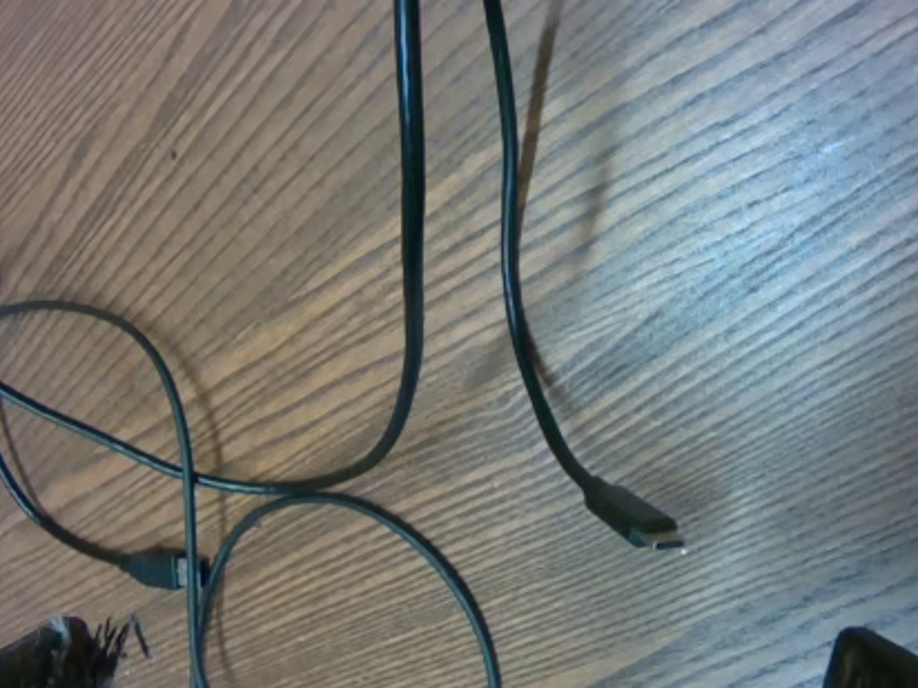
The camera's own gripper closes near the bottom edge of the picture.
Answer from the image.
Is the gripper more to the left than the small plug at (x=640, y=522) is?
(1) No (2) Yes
2
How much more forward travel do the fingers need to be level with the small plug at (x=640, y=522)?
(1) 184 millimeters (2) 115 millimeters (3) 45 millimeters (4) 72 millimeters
2
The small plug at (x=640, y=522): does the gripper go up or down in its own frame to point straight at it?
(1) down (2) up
1
